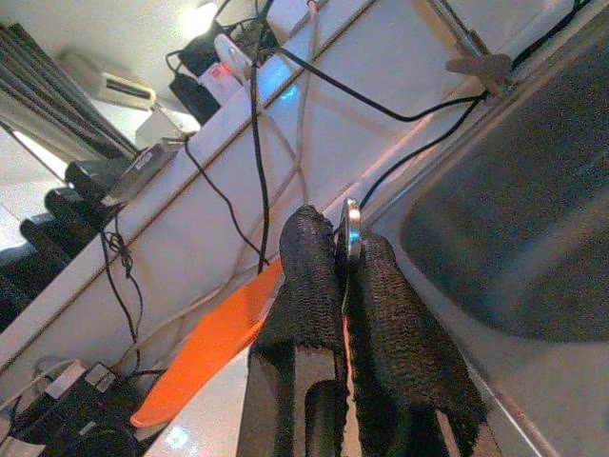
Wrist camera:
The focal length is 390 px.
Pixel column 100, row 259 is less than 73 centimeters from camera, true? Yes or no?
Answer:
Yes.
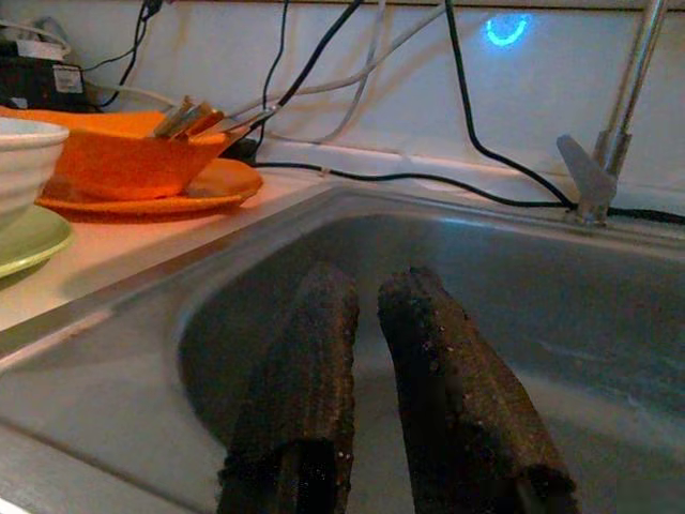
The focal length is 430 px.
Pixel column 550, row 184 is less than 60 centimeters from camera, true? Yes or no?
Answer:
Yes.
